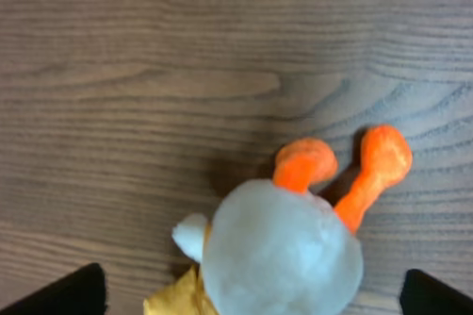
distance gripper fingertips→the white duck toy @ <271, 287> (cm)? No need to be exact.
3 cm
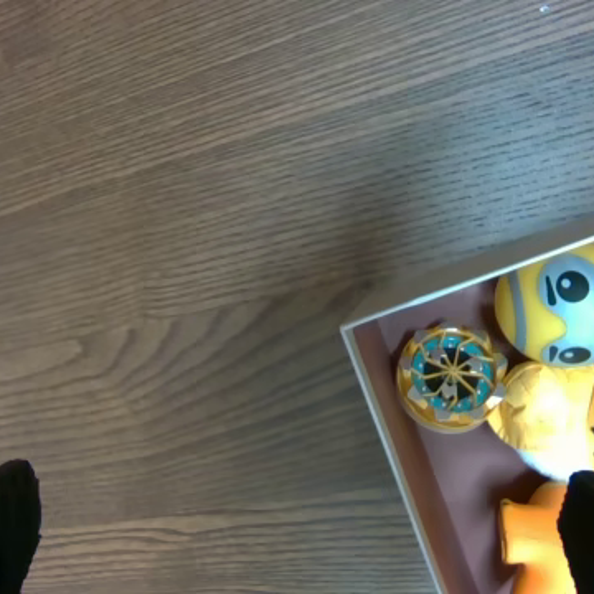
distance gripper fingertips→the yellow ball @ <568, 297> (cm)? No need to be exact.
17 cm
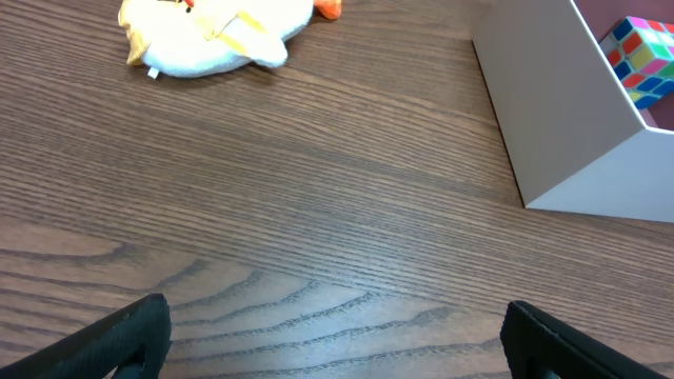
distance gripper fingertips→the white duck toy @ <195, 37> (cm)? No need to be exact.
20 cm
